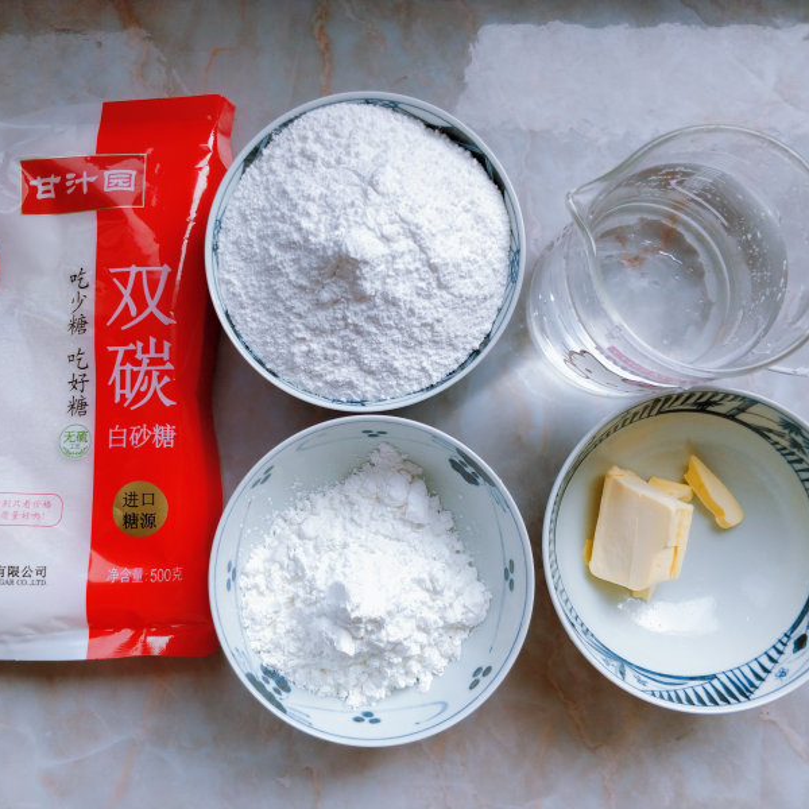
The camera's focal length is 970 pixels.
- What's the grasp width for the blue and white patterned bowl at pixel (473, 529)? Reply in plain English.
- About 115 millimetres.
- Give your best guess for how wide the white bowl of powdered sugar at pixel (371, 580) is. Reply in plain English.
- About 116 millimetres across.
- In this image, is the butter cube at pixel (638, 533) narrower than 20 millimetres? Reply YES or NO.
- NO
